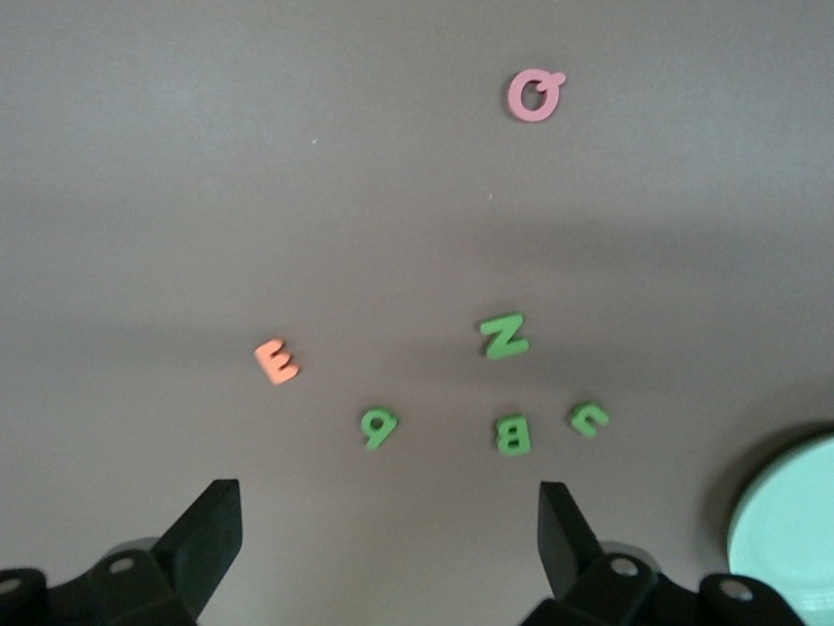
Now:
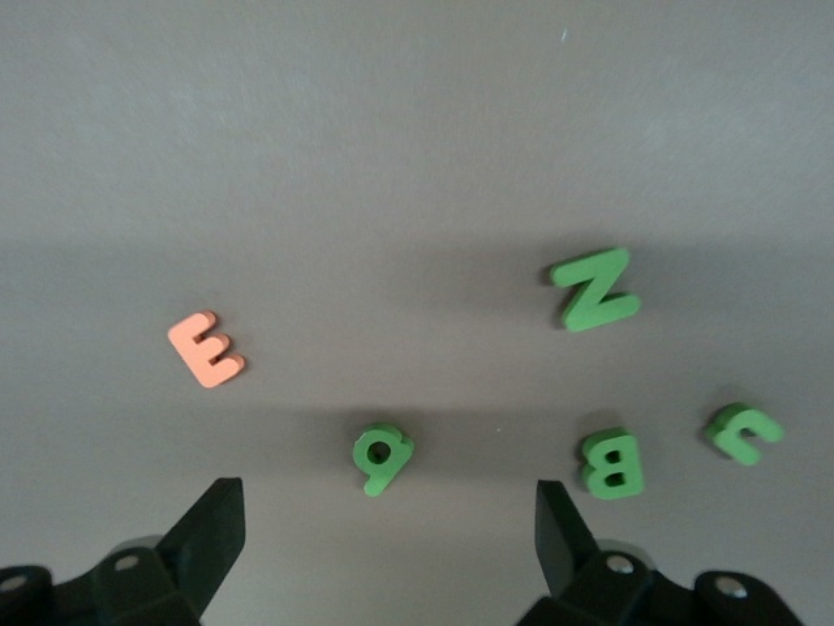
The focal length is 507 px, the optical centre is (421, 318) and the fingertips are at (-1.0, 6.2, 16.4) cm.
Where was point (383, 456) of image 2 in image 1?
[378, 426]
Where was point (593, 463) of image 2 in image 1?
[501, 434]
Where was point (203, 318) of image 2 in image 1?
[277, 342]
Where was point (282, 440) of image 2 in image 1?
[317, 415]
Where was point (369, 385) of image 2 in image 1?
[372, 384]
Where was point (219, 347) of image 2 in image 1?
[284, 360]
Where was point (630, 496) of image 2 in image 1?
[522, 454]
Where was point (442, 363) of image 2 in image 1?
[416, 373]
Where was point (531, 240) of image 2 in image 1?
[468, 306]
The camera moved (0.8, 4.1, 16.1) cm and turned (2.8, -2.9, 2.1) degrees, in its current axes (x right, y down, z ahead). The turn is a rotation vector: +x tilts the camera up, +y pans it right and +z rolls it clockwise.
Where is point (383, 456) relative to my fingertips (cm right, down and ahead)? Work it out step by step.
Match in image 1: (378, 426)
Lens distortion: small
Without the rotation = (378, 426) rotated by (-2.8, 2.9, -2.1) degrees = (408, 453)
Parallax in x = 408 - 383 = 25 px
Pixels from centre = 408 - 421 = -13 px
Depth = (focal length * move right - pixels from centre * move ahead) / parallax = (507 * 0.8 - (-13) * 16.1) / 25 = (405.6 - (-209.3)) / 25 = 614.9 / 25 = 24.6 cm
Right of the camera = (x - centre x) * depth / focal length = (383 - 421) * 24.6 / 507 = -1.8 cm
Down from the camera = (y - centre y) * depth / focal length = (456 - 318) * 24.6 / 507 = 6.7 cm
Offset = (right, down, depth) - fingertips = (-1.8, 6.7, 24.6) - (-1.0, 6.2, 16.4) = (-0.8, 0.5, 8.2) cm
Between the fingers? no
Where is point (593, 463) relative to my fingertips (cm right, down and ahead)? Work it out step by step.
Match in image 1: (501, 434)
Lens distortion: small
Without the rotation = (501, 434) rotated by (-2.8, 2.9, -2.1) degrees = (533, 458)
Parallax in x = 533 - 593 = -60 px
Pixels from centre = 533 - 421 = 112 px
Depth = (focal length * move right - pixels from centre * move ahead) / parallax = (507 * 0.8 - 112 * 16.1) / (-60) = (405.6 - 1803.2) / (-60) = -1397.6 / (-60) = 23.3 cm
Right of the camera = (x - centre x) * depth / focal length = (593 - 421) * 23.3 / 507 = 7.9 cm
Down from the camera = (y - centre y) * depth / focal length = (463 - 318) * 23.3 / 507 = 6.7 cm
Offset = (right, down, depth) - fingertips = (7.9, 6.7, 23.3) - (-1.0, 6.2, 16.4) = (8.9, 0.5, 6.9) cm
Between the fingers? no
